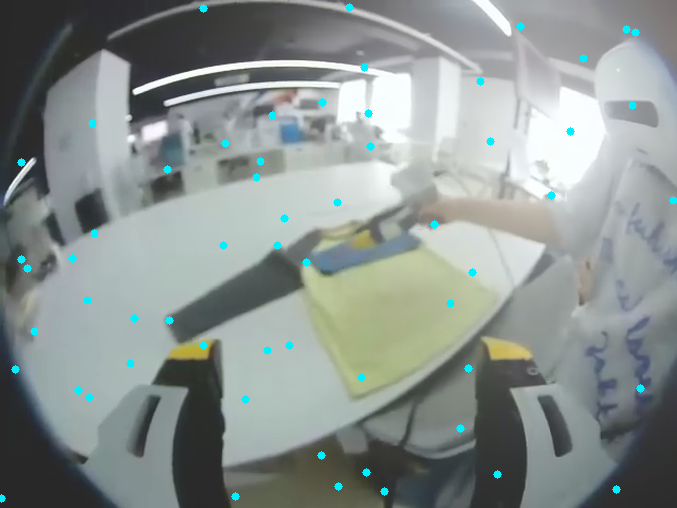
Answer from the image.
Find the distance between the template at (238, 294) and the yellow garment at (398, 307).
31.2 cm.
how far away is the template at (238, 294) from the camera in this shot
40.8 cm.
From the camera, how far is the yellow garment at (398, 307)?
39.8 cm.
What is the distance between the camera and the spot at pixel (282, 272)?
47.5 cm.
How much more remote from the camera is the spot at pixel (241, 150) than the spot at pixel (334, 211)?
137.4 cm.
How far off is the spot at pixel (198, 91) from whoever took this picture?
397.1 cm.
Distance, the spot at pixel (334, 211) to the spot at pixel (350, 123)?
238.6 cm.
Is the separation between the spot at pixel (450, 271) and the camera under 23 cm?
No.
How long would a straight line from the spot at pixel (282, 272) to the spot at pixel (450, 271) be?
38.1 cm.
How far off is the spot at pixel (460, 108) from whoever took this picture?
397.1 cm.
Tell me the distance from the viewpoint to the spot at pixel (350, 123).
262.2 cm.
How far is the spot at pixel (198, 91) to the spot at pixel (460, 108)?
668.3 cm.
